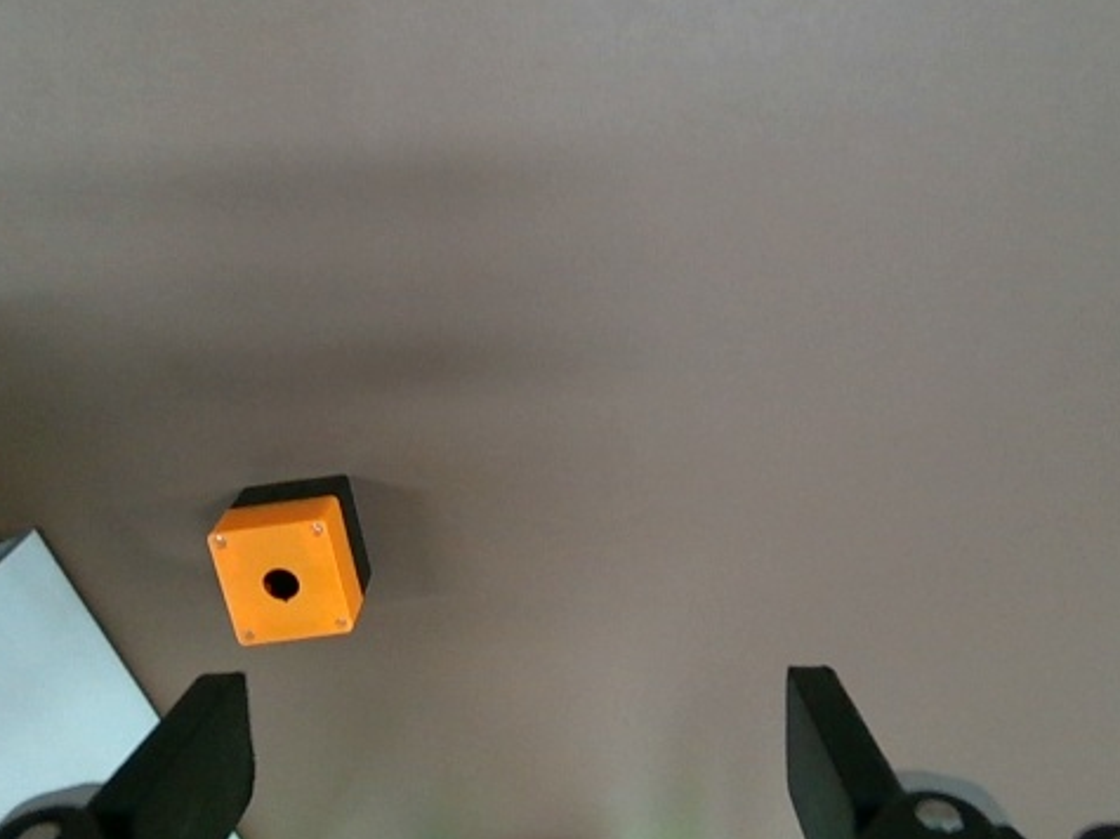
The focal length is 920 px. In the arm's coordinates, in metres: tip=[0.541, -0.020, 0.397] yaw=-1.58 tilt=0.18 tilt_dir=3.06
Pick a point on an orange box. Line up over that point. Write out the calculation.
Orange box: pixel (286, 543)
Spot straight below the gripper: (561, 257)
Gap right in the picture ≈ -0.164 m
Gap up in the picture ≈ -0.158 m
Picture right, in the arm's axes = (cos(yaw), sin(yaw)) = (cos(-1.58), sin(-1.58)) = (-0.009, -1.000)
Picture up, in the arm's axes = (-sin(yaw), cos(yaw)) = (1.000, -0.009)
Move = gap right × picture right + gap up × picture up = -0.164 × (-0.009, -1.000) + (-0.158) × (1.000, -0.009) = (-0.157, 0.165) m
Goal = tip + move = (0.541, -0.020) + (-0.157, 0.165) = (0.384, 0.145) m
Distance to move = √((-0.157)² + 0.165²) = 0.228 m
Already lined up (within 0.02 m)? 0.228 ≥ 0.02, so no
